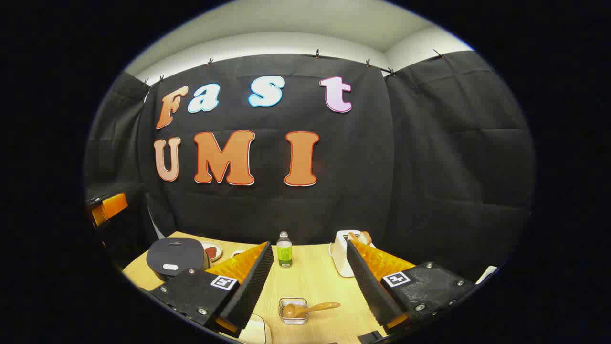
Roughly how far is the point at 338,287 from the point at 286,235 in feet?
1.021

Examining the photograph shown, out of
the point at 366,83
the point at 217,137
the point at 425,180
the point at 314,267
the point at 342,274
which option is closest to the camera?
the point at 342,274

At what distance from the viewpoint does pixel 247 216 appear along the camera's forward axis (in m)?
0.767

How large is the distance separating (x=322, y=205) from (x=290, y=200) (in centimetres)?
17.3

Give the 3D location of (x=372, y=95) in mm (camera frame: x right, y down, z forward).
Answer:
(419, -588, 794)

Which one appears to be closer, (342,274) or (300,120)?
(342,274)

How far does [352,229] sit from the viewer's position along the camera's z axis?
0.832 metres

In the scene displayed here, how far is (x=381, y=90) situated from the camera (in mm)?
805

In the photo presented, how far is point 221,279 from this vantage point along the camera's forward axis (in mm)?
62

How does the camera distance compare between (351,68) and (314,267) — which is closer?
(314,267)

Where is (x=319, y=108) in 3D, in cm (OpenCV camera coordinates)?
(6.5, -41.1, 75.2)

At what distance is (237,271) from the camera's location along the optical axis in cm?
8.2

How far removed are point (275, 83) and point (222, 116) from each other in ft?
1.191

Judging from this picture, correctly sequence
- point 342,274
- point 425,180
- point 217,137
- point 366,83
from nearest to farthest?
point 342,274
point 425,180
point 217,137
point 366,83

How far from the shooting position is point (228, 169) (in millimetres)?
733

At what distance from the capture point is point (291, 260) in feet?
1.825

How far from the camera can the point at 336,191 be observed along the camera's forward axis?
0.802 metres

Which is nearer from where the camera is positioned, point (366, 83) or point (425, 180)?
point (425, 180)

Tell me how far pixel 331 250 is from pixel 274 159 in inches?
23.62

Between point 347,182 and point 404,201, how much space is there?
0.365 meters

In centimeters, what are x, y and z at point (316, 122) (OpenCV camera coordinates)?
(5.1, -31.7, 75.7)

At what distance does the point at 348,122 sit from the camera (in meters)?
0.779

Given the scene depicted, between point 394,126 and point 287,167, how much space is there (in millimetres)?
738
